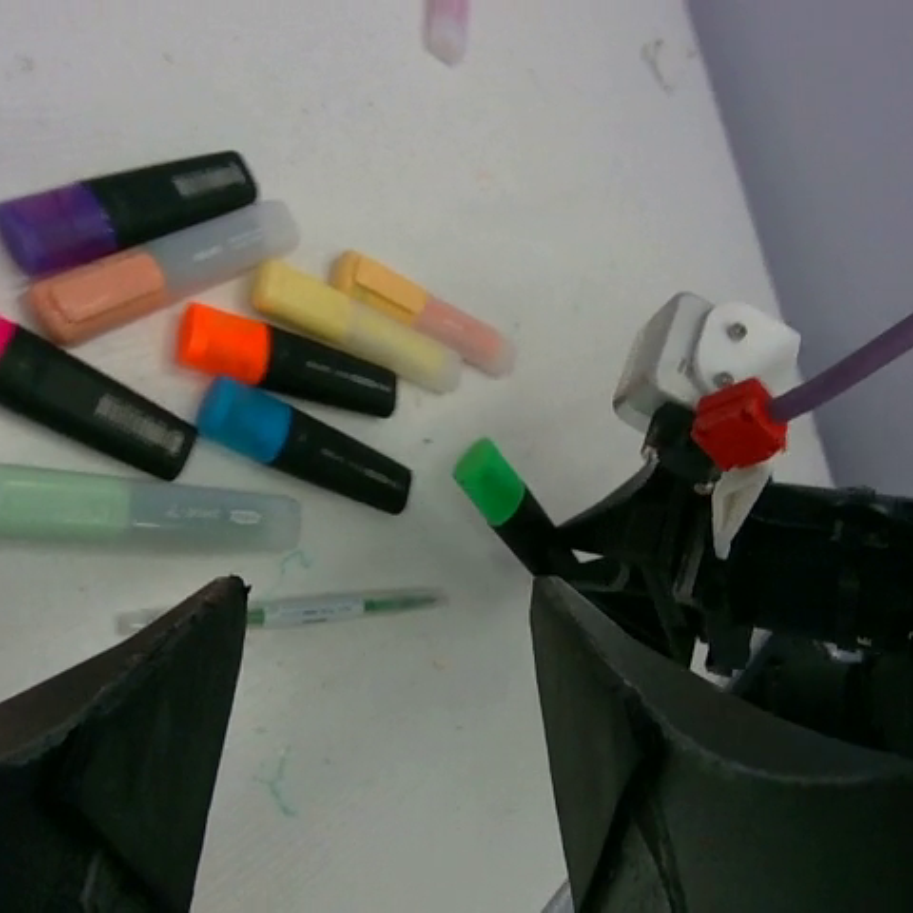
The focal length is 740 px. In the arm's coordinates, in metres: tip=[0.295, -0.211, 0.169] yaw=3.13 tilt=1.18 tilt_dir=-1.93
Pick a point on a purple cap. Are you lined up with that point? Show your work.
Purple cap: pixel (52, 229)
Going straight down, the gripper lands at: (127, 599)
Error right in the image ≈ -0.042 m
Error up in the image ≈ 0.125 m
Image right, in the arm's axes = (cos(yaw), sin(yaw)) = (cos(3.13), sin(3.13)) = (-1.000, 0.012)
Image up, in the arm's axes = (-sin(yaw), cos(yaw)) = (-0.012, -1.000)
Move = error right × image right + error up × image up = -0.042 × (-1.000, 0.012) + 0.125 × (-0.012, -1.000) = (0.041, -0.126) m
New position = tip + move = (0.295, -0.211) + (0.041, -0.126) = (0.336, -0.337) m
Distance to move = √(0.041² + (-0.126)²) = 0.133 m
Lined up (within 0.02 m)? 0.133 ≥ 0.02, so no
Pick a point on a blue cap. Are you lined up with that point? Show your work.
Blue cap: pixel (242, 417)
Going straight down, the gripper lands at: (127, 599)
Error right in the image ≈ 0.033 m
Error up in the image ≈ 0.070 m
Image right, in the arm's axes = (cos(yaw), sin(yaw)) = (cos(3.13), sin(3.13)) = (-1.000, 0.012)
Image up, in the arm's axes = (-sin(yaw), cos(yaw)) = (-0.012, -1.000)
Move = error right × image right + error up × image up = 0.033 × (-1.000, 0.012) + 0.070 × (-0.012, -1.000) = (-0.034, -0.070) m
New position = tip + move = (0.295, -0.211) + (-0.034, -0.070) = (0.261, -0.281) m
Distance to move = √((-0.034)² + (-0.070)²) = 0.078 m
Lined up (within 0.02 m)? 0.078 ≥ 0.02, so no
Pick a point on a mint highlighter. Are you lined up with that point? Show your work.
Mint highlighter: pixel (18, 503)
Going straight down, the gripper lands at: (127, 599)
Error right in the image ≈ -0.042 m
Error up in the image ≈ 0.029 m
Image right, in the arm's axes = (cos(yaw), sin(yaw)) = (cos(3.13), sin(3.13)) = (-1.000, 0.012)
Image up, in the arm's axes = (-sin(yaw), cos(yaw)) = (-0.012, -1.000)
Move = error right × image right + error up × image up = -0.042 × (-1.000, 0.012) + 0.029 × (-0.012, -1.000) = (0.042, -0.030) m
New position = tip + move = (0.295, -0.211) + (0.042, -0.030) = (0.337, -0.241) m
Distance to move = √(0.042² + (-0.030)²) = 0.052 m
Lined up (within 0.02 m)? 0.052 ≥ 0.02, so no
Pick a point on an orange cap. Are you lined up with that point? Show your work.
Orange cap: pixel (217, 343)
Going straight down, the gripper lands at: (127, 599)
Error right in the image ≈ 0.021 m
Error up in the image ≈ 0.098 m
Image right, in the arm's axes = (cos(yaw), sin(yaw)) = (cos(3.13), sin(3.13)) = (-1.000, 0.012)
Image up, in the arm's axes = (-sin(yaw), cos(yaw)) = (-0.012, -1.000)
Move = error right × image right + error up × image up = 0.021 × (-1.000, 0.012) + 0.098 × (-0.012, -1.000) = (-0.022, -0.098) m
New position = tip + move = (0.295, -0.211) + (-0.022, -0.098) = (0.273, -0.309) m
Distance to move = √((-0.022)² + (-0.098)²) = 0.100 m
Lined up (within 0.02 m)? 0.100 ≥ 0.02, so no
